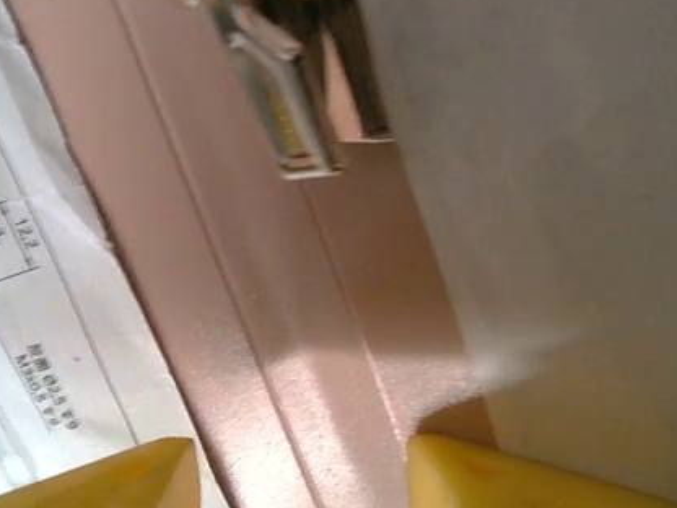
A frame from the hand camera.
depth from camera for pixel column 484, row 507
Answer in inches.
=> 2.7 in
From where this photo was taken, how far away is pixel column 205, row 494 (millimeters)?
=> 115 mm
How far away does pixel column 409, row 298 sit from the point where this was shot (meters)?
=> 0.079 m
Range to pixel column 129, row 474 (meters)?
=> 0.077 m
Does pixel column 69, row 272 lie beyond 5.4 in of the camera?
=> nope
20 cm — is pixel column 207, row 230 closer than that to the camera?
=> yep
